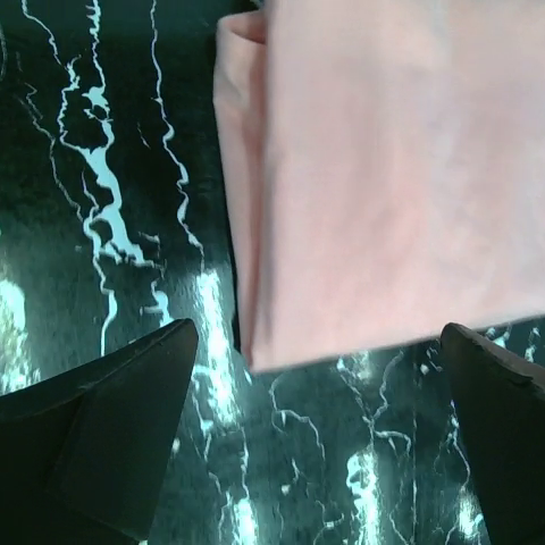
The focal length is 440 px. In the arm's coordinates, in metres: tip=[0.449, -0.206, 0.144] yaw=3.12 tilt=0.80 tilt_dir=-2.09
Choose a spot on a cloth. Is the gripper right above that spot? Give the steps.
Cloth: at (399, 135)
Where the gripper would land: (223, 272)
Gap right in the image ≈ 0.092 m
Gap up in the image ≈ 0.080 m
Image right, in the arm's axes = (cos(yaw), sin(yaw)) = (cos(3.12), sin(3.12)) = (-1.000, 0.022)
Image up, in the arm's axes = (-sin(yaw), cos(yaw)) = (-0.022, -1.000)
Move = gap right × image right + gap up × image up = 0.092 × (-1.000, 0.022) + 0.080 × (-0.022, -1.000) = (-0.094, -0.078) m
Goal = tip + move = (0.449, -0.206) + (-0.094, -0.078) = (0.355, -0.284) m
Distance to move = √((-0.094)² + (-0.078)²) = 0.122 m
Lined up (within 0.02 m)? 0.122 ≥ 0.02, so no
